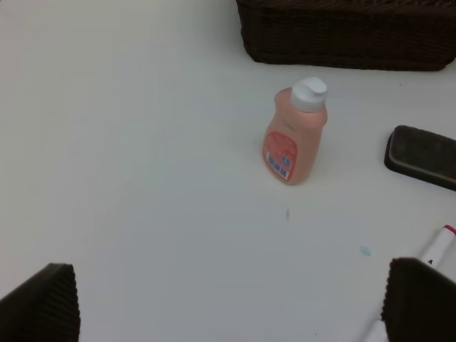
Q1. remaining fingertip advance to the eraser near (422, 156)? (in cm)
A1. 30.1 centimeters along the approach axis.

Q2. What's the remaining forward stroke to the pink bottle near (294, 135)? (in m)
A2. Roughly 0.244 meters ahead of the tips.

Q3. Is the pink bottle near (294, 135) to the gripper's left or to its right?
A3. The answer is right.

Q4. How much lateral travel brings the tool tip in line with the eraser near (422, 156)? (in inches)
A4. Looks like 7.5 inches right.

